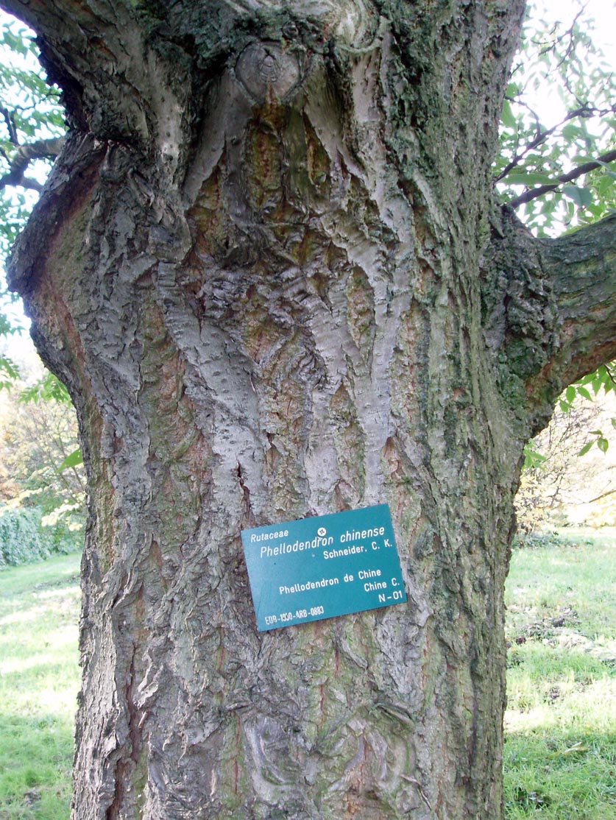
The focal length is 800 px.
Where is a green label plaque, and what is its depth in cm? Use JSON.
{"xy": [322, 567], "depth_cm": 82.7}
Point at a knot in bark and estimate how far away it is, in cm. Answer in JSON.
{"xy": [267, 71], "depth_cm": 75.0}
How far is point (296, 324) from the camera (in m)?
0.853
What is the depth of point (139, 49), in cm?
82.5
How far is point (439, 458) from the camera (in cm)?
87.4
